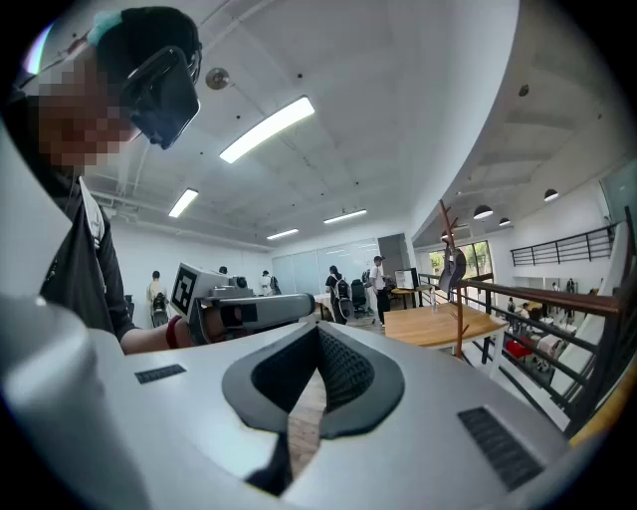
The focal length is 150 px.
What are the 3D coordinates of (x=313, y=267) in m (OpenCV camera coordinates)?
(-0.235, 0.517, 5.405)

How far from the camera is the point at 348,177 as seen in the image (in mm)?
3604

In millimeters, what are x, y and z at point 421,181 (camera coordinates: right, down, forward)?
(1890, -1323, 2339)

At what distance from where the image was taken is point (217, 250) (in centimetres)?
425.6

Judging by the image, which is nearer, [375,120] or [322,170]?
[375,120]

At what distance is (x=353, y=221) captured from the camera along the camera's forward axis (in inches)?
195.47

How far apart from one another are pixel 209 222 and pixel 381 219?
17.331ft

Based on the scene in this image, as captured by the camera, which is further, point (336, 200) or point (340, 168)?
point (336, 200)

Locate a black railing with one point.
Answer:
[557, 299]

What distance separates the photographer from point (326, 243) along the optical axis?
5.28 metres

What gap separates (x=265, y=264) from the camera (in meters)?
5.94

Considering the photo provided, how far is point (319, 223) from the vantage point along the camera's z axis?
544.8 centimetres

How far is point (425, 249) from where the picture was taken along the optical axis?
502.8cm

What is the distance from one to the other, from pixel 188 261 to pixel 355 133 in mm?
5031

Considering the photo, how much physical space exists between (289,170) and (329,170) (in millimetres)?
942

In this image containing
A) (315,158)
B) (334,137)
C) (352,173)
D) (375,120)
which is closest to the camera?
(375,120)

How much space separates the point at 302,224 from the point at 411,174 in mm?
3875

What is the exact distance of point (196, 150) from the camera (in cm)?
193.1
